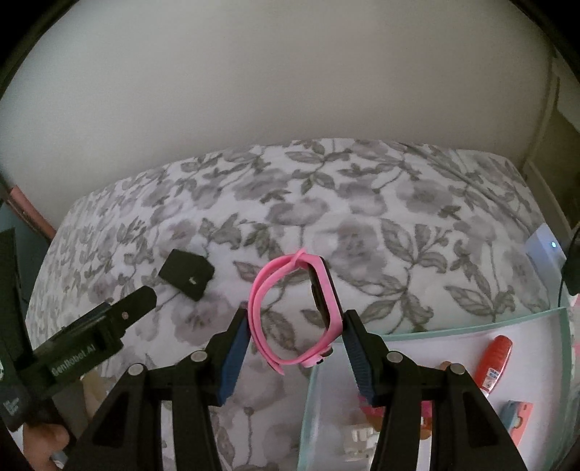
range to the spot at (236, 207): 28 centimetres
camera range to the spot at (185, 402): 5 centimetres
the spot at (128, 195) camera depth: 38 centimetres
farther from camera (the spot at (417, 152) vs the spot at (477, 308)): The spot at (417, 152)
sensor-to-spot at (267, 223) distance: 24 centimetres
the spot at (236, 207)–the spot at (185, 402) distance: 25 centimetres
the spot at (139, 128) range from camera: 34 centimetres
